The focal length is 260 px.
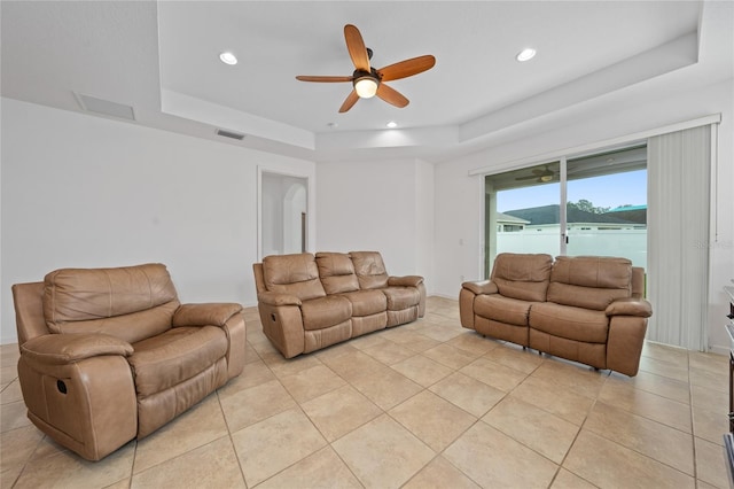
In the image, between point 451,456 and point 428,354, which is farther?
point 428,354

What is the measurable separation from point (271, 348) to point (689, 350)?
14.0ft

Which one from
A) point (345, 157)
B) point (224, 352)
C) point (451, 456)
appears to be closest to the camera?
point (451, 456)

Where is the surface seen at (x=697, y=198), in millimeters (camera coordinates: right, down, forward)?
(3336, -468, 2604)

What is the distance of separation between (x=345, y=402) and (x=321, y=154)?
393cm

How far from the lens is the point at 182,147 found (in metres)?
3.70

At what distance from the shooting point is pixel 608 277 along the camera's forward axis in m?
2.57

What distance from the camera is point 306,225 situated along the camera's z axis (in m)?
5.07

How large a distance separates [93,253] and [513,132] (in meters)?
5.68

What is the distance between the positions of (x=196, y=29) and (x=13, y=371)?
3.28m

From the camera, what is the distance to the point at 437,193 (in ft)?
16.9

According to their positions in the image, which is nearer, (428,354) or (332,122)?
(428,354)

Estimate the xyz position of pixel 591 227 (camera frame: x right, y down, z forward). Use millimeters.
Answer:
(2930, -217, 3375)

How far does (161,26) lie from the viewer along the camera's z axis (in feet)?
6.92

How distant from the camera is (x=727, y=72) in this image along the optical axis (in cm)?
236

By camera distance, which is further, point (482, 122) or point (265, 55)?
point (482, 122)

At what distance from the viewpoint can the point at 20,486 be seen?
1188 mm

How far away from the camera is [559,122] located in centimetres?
333

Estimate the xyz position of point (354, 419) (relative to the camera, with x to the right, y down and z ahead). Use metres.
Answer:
(-0.08, 1.10, 1.63)

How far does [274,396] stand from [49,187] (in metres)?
3.55

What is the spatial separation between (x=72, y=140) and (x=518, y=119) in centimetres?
544

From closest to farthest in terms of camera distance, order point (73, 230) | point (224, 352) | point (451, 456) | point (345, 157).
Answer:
point (451, 456) < point (224, 352) < point (73, 230) < point (345, 157)

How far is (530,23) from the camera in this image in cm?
210
